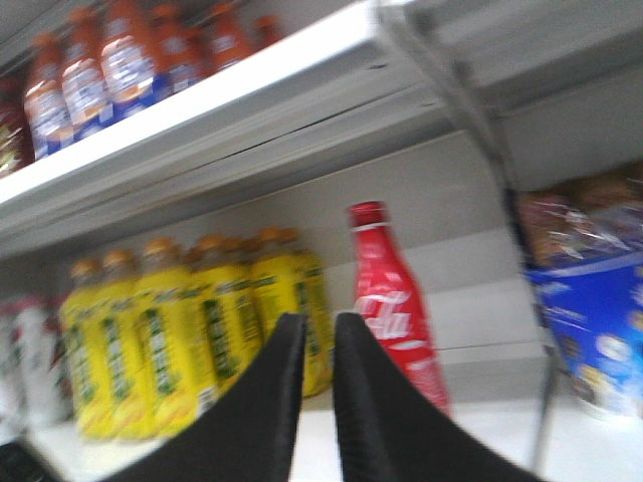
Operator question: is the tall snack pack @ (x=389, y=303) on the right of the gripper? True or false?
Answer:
true
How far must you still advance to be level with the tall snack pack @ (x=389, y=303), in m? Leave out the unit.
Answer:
0.22
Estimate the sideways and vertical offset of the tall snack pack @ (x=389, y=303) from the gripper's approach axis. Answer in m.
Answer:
right: 0.05, then down: 0.11
